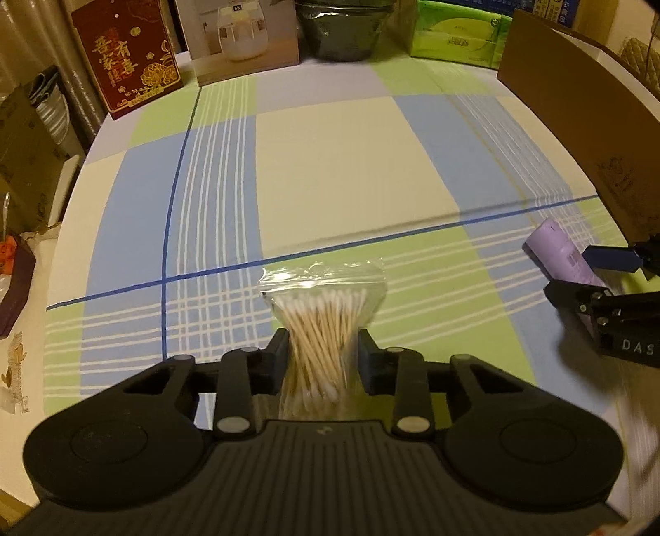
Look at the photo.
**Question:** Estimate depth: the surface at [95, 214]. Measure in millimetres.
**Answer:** Approximately 216 millimetres

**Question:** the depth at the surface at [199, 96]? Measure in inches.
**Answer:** Approximately 12 inches

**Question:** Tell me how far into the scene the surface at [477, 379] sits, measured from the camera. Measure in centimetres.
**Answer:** Approximately 8 centimetres

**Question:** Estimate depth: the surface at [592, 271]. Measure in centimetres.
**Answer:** Approximately 16 centimetres

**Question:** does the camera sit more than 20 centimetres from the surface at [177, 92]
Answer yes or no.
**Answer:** Yes

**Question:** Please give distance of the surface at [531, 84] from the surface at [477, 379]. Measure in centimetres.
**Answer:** Approximately 38 centimetres

